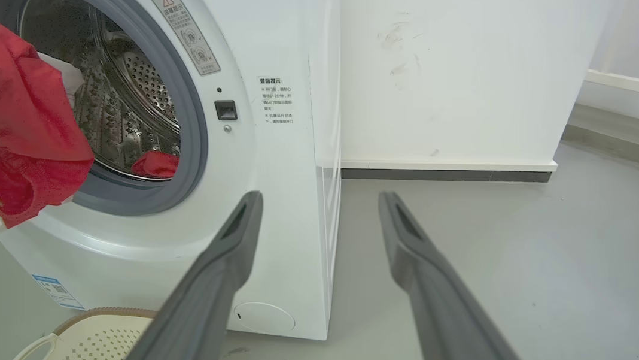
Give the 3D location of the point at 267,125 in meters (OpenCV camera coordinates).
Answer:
(-0.057, -0.059, 0.317)

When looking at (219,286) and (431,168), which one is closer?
(219,286)

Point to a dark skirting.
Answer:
(449,175)

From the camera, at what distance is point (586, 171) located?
3.387ft

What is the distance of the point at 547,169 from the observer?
36.78 inches

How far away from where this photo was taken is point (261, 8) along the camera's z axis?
0.255 m

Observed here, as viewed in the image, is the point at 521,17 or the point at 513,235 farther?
the point at 513,235

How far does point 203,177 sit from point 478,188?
0.906 m

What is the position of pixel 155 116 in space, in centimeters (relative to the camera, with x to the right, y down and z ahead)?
(-45.0, -17.5, 79.9)

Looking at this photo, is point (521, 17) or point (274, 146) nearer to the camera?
point (274, 146)

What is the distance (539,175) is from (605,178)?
26.7cm

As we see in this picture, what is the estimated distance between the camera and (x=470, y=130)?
912mm

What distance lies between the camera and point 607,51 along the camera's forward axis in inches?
47.59

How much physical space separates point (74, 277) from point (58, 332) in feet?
0.373

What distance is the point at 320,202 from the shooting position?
1.304 feet

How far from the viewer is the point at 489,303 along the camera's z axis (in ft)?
2.065

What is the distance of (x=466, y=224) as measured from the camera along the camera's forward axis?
2.811 ft

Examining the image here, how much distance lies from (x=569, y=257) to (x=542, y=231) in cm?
9.8
